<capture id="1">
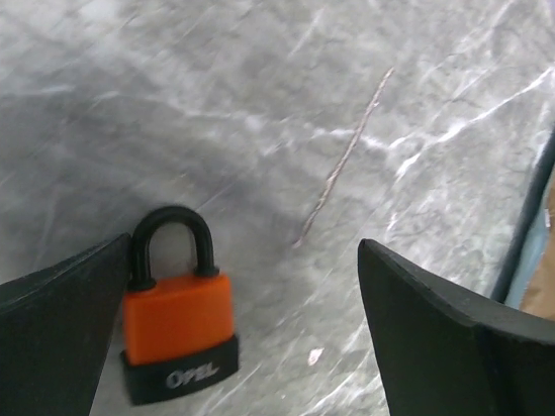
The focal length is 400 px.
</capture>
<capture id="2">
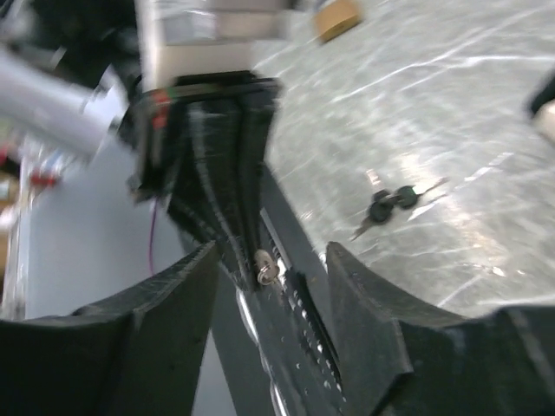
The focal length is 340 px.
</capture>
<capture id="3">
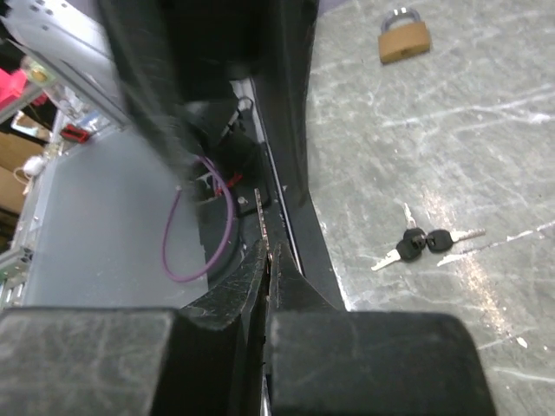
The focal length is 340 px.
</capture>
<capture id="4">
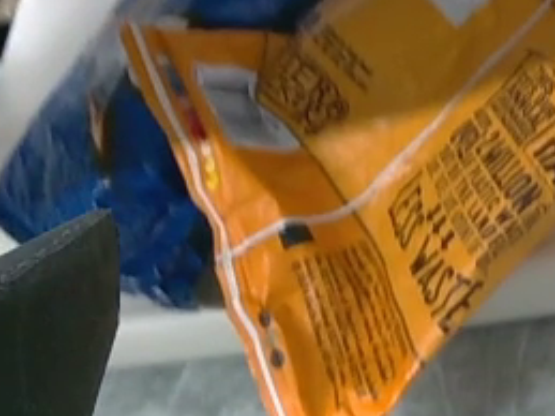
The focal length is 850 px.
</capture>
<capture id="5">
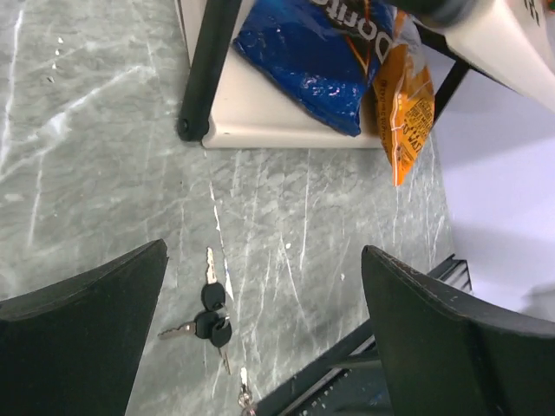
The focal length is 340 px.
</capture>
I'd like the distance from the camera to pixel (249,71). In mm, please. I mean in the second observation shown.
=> It's about 187 mm away.
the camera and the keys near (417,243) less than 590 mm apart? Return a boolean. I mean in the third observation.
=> True
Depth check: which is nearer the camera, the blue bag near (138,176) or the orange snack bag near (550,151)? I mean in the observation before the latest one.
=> Should be the orange snack bag.
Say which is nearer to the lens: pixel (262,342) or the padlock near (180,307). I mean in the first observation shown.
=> The padlock near (180,307) is nearer the lens.
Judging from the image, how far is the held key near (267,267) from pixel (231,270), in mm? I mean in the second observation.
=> Just about 29 mm.
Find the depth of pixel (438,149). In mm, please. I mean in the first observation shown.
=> The camera is 238 mm from pixel (438,149).
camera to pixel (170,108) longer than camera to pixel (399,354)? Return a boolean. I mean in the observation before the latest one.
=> True
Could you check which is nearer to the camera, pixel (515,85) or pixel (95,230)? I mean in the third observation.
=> Pixel (515,85) is in front.
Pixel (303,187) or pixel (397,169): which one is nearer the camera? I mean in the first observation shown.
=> Pretty sure it's pixel (303,187).
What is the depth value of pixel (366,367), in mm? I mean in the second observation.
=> Approximately 70 mm.
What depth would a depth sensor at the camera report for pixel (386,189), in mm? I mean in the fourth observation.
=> 283 mm from the camera.
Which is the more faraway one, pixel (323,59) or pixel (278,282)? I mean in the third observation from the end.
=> Pixel (323,59), by depth.
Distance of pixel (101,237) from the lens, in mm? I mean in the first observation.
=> The depth is 146 mm.
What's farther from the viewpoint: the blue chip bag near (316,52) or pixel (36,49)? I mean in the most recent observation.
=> The blue chip bag near (316,52) is deeper.
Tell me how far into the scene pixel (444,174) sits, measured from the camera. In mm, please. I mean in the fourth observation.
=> That's 262 mm.
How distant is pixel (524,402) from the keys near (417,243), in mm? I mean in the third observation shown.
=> 149 mm or so.
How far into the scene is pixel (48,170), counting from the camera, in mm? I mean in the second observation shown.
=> Close to 773 mm.
